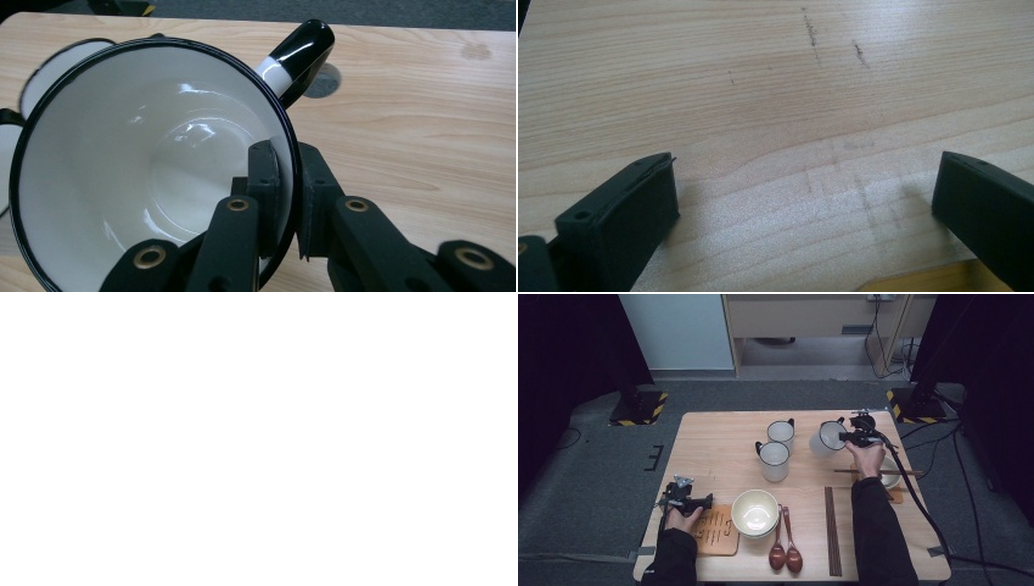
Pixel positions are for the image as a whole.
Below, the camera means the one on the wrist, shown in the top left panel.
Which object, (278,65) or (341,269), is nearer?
(341,269)

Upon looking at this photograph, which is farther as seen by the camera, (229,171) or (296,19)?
(296,19)

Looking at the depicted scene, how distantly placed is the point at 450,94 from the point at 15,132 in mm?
362

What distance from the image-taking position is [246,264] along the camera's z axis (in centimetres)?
5.1

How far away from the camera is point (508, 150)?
0.210 metres

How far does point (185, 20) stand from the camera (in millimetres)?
365

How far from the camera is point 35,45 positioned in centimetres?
40.6

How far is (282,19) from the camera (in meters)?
1.209

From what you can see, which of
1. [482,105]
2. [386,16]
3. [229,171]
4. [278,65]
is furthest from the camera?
[386,16]

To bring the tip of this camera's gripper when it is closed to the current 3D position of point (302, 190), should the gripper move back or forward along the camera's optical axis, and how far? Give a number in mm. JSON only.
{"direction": "back", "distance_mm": 28}

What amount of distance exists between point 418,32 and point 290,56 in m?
0.268

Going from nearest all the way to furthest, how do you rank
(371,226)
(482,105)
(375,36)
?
1. (371,226)
2. (482,105)
3. (375,36)

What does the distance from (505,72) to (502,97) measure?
3.1 cm

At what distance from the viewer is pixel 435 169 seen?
21.4 centimetres

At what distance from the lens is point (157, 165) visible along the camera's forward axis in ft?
0.396

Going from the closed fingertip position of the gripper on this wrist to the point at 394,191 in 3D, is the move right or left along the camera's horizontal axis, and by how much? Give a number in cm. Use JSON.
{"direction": "right", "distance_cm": 10.3}

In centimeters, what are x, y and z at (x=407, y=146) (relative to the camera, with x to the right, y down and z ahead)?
(13.0, 0.0, 22.7)

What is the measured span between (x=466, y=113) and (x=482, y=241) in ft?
0.357

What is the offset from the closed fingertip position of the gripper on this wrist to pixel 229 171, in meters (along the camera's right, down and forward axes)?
(-0.022, 0.004, 0.011)

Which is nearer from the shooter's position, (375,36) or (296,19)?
(375,36)

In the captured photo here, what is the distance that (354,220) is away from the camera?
0.063 meters

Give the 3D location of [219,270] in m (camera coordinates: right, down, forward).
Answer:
(-0.007, 0.023, 0.049)

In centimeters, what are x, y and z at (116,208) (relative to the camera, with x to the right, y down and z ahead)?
(-5.8, 2.6, 10.9)

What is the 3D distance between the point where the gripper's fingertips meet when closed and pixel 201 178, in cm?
3.8

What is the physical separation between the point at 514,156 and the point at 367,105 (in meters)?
0.117

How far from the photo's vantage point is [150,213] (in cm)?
12.1

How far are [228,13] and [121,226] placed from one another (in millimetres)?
1374
